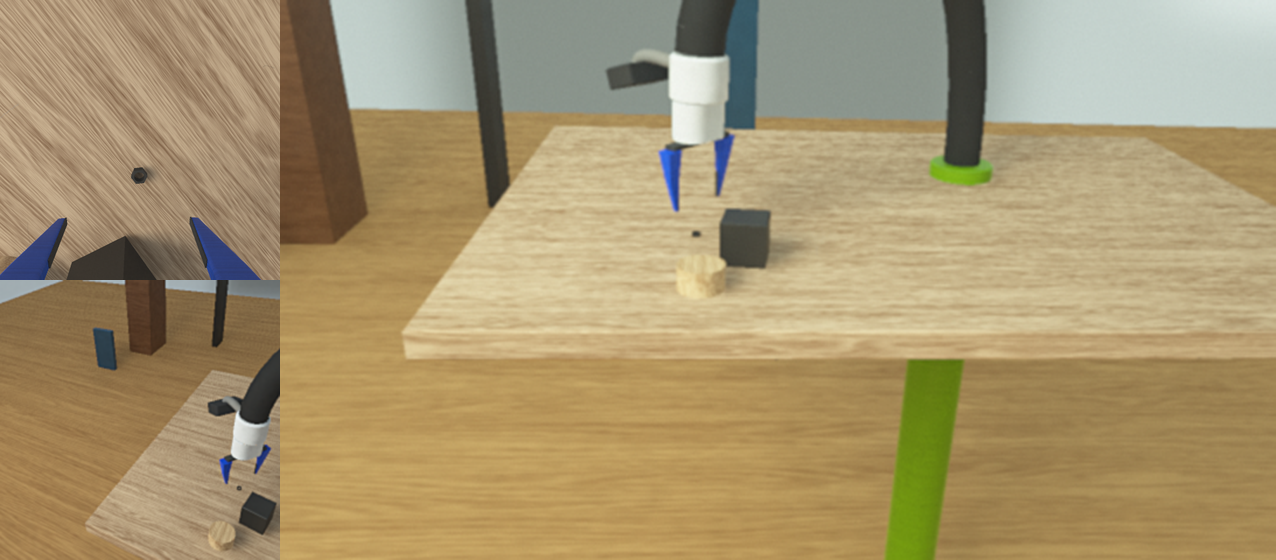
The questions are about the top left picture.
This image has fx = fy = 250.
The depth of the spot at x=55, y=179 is 17.2 centimetres.
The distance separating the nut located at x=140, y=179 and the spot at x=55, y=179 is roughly 6.0 centimetres.
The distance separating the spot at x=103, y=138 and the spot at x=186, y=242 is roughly 10.1 centimetres.
